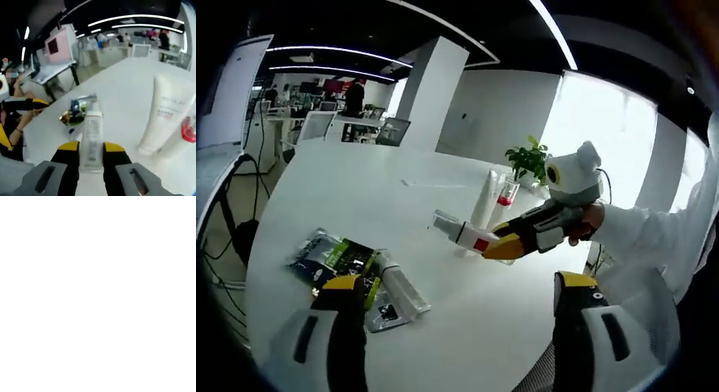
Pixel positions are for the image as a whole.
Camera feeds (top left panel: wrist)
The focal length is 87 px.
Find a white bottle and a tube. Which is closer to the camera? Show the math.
White bottle: at (92, 132), depth ≈ 10.7 cm
Tube: at (166, 112), depth ≈ 7.4 cm
Depths: 7.4 < 10.7
Closer: tube
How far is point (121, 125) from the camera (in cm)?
23.9
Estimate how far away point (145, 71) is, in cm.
49.9
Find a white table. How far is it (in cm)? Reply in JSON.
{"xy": [128, 82], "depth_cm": 42.2}
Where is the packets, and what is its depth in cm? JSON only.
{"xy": [74, 113], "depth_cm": 31.8}
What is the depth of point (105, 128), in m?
0.246
